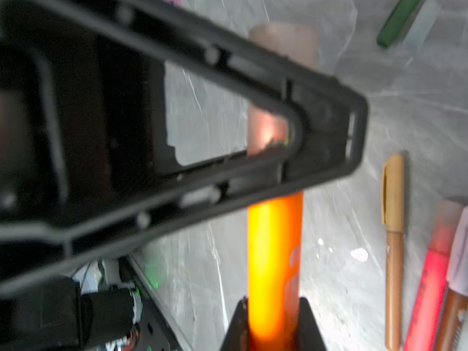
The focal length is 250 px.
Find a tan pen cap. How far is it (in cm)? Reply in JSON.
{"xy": [393, 171], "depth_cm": 19.8}
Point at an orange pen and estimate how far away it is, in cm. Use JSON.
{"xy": [281, 318], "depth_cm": 6.6}
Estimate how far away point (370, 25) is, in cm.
24.3
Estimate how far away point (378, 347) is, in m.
0.19
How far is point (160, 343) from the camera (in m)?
0.30
